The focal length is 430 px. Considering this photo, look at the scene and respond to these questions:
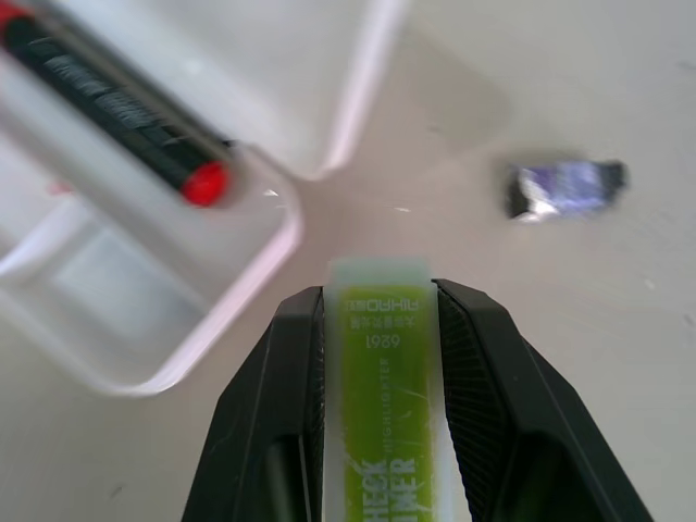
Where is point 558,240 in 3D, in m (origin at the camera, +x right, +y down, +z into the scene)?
(0.081, -0.007, 0.158)

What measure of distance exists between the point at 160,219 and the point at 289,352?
3.90 inches

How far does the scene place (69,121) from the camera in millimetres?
152

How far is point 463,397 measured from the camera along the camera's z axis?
0.243 ft

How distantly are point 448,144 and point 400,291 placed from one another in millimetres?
95

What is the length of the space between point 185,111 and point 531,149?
5.19 inches

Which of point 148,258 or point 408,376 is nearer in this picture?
point 408,376

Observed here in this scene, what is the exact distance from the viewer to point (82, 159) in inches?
5.88

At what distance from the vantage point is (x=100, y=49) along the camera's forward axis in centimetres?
15.6

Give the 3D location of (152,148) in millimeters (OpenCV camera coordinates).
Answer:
(-62, -37, 140)

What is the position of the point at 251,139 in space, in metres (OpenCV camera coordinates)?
(-0.033, -0.044, 0.155)

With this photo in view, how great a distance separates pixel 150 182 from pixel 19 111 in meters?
0.06

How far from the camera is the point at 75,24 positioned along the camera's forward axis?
15.8 cm

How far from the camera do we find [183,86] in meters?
0.16

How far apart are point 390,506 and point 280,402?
38mm

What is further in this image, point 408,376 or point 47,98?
point 47,98

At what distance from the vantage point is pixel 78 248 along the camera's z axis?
143 mm

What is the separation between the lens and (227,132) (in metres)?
0.15

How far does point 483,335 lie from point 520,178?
0.316 ft

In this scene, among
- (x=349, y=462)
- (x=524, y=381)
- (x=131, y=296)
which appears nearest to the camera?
(x=524, y=381)

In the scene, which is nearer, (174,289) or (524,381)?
(524,381)

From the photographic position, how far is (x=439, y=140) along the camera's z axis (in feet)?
0.54

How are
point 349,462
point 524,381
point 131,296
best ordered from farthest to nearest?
point 131,296, point 349,462, point 524,381
